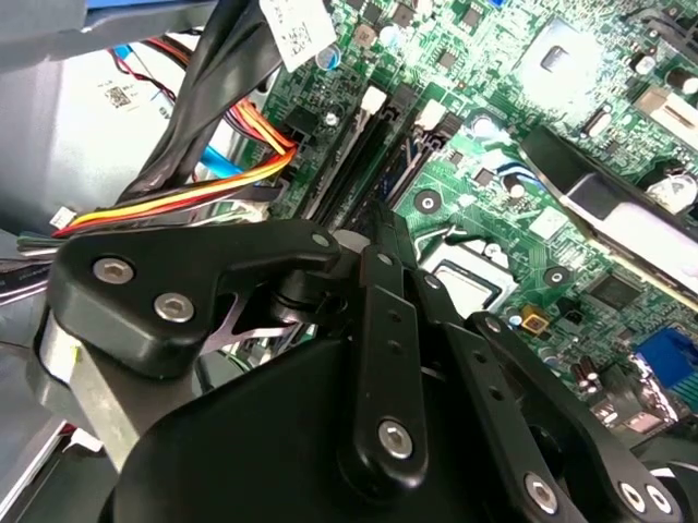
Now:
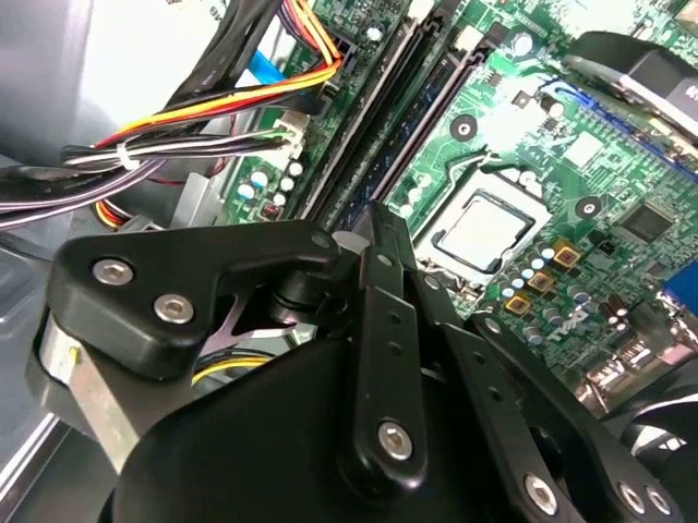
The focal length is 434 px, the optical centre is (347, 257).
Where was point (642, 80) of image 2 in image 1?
[581, 202]
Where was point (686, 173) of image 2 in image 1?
hidden
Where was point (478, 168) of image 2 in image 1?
[443, 240]
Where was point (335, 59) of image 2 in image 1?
[289, 148]
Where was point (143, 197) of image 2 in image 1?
hidden
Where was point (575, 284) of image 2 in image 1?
[546, 347]
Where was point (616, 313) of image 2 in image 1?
[587, 376]
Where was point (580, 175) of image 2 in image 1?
[547, 247]
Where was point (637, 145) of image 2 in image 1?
hidden
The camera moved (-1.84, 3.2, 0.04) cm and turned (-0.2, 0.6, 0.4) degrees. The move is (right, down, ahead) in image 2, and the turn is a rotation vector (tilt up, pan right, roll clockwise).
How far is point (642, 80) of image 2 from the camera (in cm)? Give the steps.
In image 1: (581, 202)
Lens distortion: small
Without the rotation = (581, 202) rotated by (0.2, -0.6, -0.4) degrees = (575, 199)
Disparity in y = 199 - 80 = 119 px
Pixels from centre = 199 - 257 = -58 px
Depth = (focal length · move down - pixels from centre · move ahead) / disparity = (434 · 3.2 - (-58) · 0.04) / 119 = (1388.8 - (-2.32)) / 119 = 1391.12 / 119 = 11.7 cm
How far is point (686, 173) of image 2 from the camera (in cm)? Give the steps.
In image 1: hidden, so can't triangulate
Depth ≈ 19.6 cm
